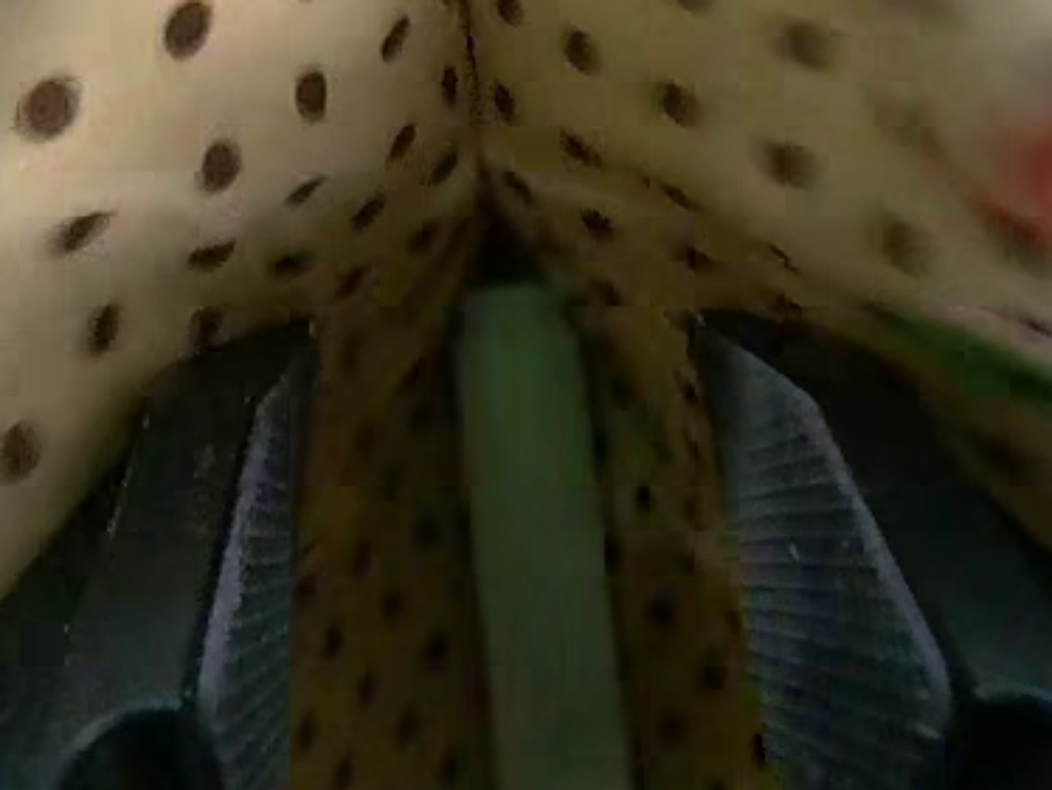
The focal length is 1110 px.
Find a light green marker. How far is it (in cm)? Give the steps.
Position in the image: (541, 656)
Endpoints: (483, 619), (609, 605)
Span in pixels = √((609 - 483)² + (619 - 605)²) = 127 px
Real span ≈ 1.5 cm
Distance = focal length · real span / span in pixels = 1110 · 1.5 / 127 = 13.1 cm
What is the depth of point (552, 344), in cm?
14.0
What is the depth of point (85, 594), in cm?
6.3
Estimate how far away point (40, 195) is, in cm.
6.8
